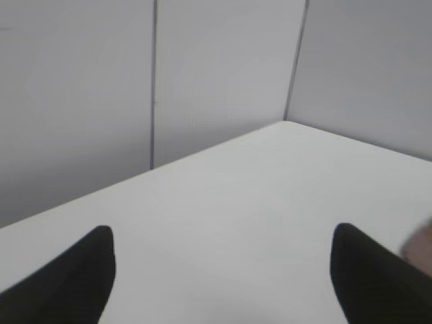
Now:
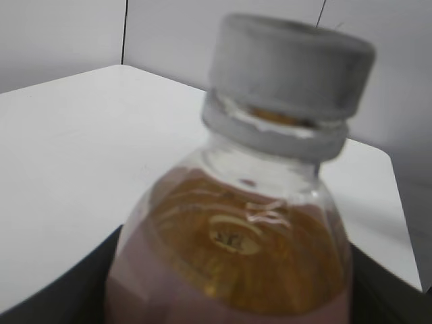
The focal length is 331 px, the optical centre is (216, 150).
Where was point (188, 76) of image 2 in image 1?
[346, 129]
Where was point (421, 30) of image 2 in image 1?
out of view
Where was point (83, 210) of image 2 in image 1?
[286, 240]
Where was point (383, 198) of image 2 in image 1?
out of view
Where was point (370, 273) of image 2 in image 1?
on the gripper
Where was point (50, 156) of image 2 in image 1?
[253, 197]
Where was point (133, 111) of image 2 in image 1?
[303, 161]
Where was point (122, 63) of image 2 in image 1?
[285, 119]
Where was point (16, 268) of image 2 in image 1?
[255, 274]
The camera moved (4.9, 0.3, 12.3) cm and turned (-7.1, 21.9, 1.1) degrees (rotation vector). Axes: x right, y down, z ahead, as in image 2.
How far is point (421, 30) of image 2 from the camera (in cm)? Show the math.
In image 1: out of view, so can't triangulate
Depth by eye ≈ 51.7 cm
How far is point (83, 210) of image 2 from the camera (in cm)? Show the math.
In image 1: (286, 240)
Lens distortion: small
Corrected for the turn = (286, 240) rotated by (7.1, -21.9, -1.1) degrees = (159, 196)
Parallax in x = 159 - 83 = 76 px
Pixels from centre = 159 - 216 = -57 px
Depth = (focal length × move right - pixels from centre × move ahead) / parallax = (331 × 4.9 - (-57) × 12.3) / 76 = (1621.9 - (-701.1)) / 76 = 2323 / 76 = 30.6 cm
